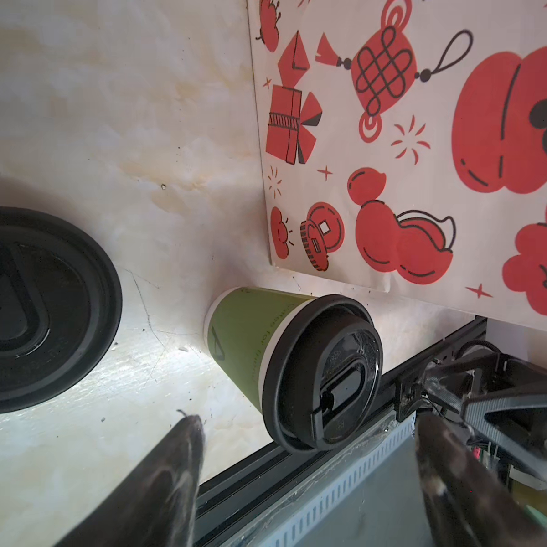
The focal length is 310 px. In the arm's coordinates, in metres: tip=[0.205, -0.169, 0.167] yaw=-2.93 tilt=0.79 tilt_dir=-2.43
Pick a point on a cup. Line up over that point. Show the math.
Cup: pixel (266, 350)
Going straight down, the gripper lands at: (147, 316)
Error right in the picture ≈ 0.034 m
Error up in the picture ≈ -0.004 m
Picture right, in the arm's axes = (cos(yaw), sin(yaw)) = (cos(-2.93), sin(-2.93)) = (-0.978, -0.210)
Picture up, in the arm's axes = (-sin(yaw), cos(yaw)) = (0.210, -0.978)
Move = error right × picture right + error up × picture up = 0.034 × (-0.978, -0.210) + (-0.004) × (0.210, -0.978) = (-0.034, -0.003) m
Target = tip + move = (0.205, -0.169) + (-0.034, -0.003) = (0.171, -0.172) m
Distance to move = √((-0.034)² + (-0.003)²) = 0.034 m
Lined up already (within 0.02 m)? 0.034 ≥ 0.02, so no
